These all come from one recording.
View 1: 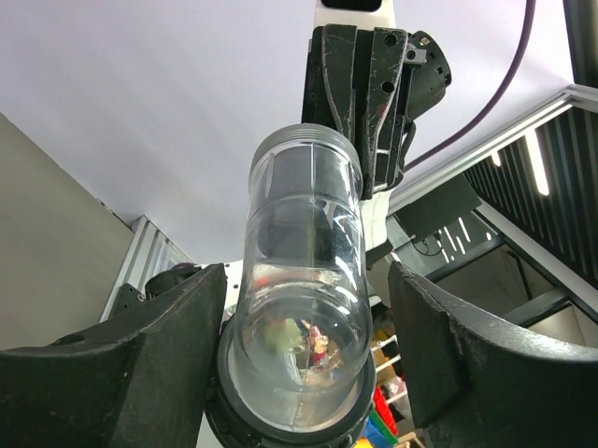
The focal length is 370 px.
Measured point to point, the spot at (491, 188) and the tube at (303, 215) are 496 cm apart.
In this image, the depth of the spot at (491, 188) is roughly 450 cm.
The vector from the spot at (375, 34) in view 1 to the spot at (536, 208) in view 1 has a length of 410 cm.
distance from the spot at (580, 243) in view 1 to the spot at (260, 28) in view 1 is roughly 366 cm
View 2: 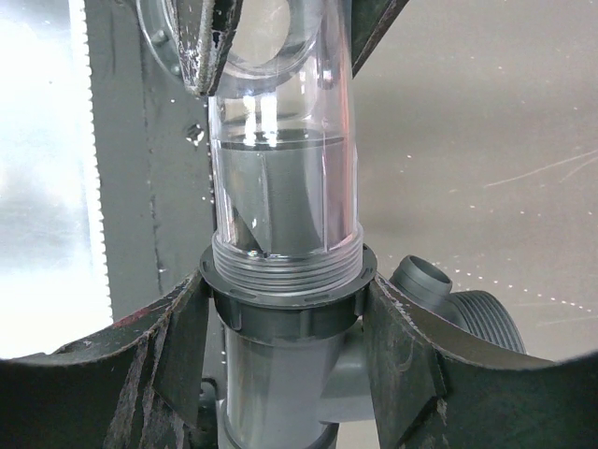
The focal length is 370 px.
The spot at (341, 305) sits 12 cm from the camera.
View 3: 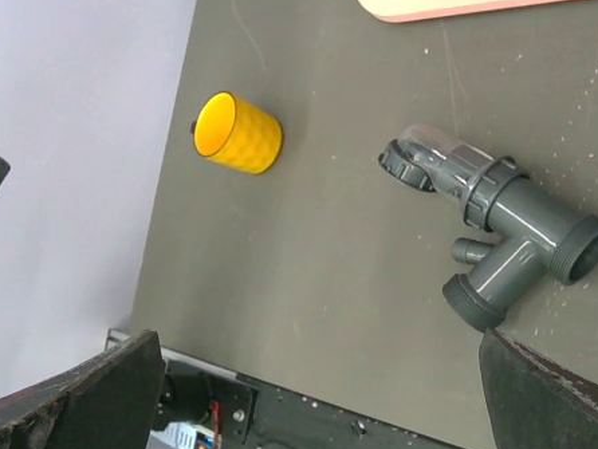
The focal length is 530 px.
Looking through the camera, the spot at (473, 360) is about 46 cm away.
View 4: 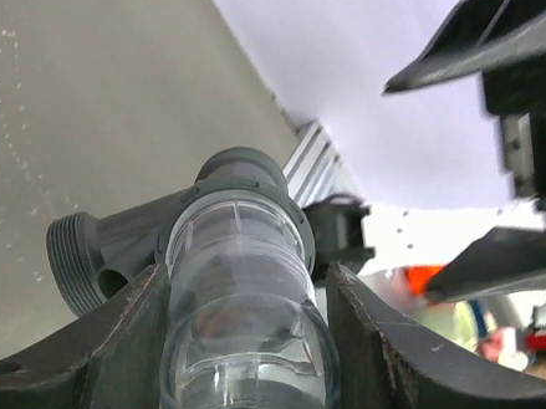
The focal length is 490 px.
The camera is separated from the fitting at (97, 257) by 24 cm.
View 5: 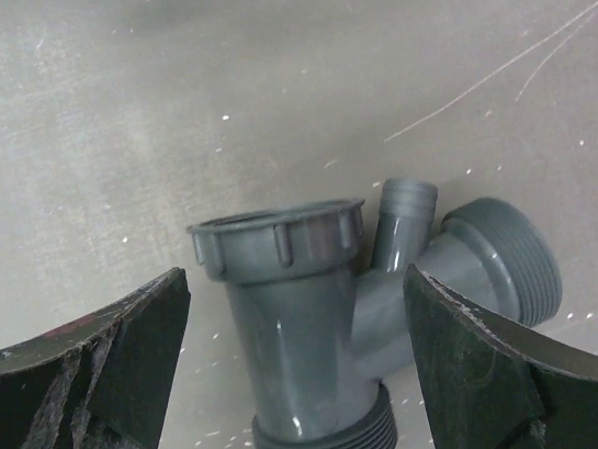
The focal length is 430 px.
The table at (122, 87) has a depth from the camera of 20 cm.
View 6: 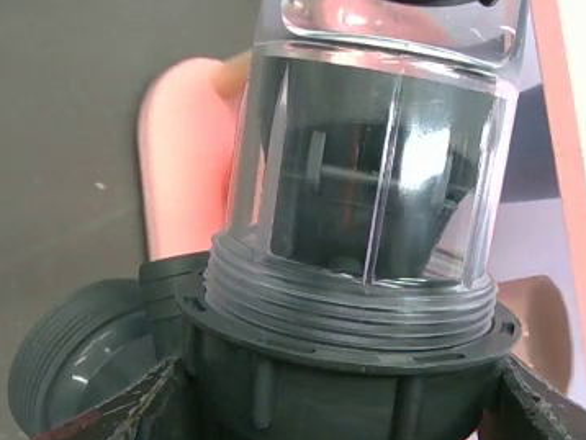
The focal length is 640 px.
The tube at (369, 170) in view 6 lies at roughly 11 cm from the camera.
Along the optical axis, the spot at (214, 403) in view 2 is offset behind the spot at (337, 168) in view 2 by 26 cm.
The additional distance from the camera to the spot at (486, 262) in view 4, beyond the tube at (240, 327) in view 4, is 10 cm.
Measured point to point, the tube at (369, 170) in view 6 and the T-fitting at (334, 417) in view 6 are 4 cm apart.
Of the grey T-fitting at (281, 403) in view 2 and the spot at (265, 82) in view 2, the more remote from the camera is the grey T-fitting at (281, 403) in view 2.
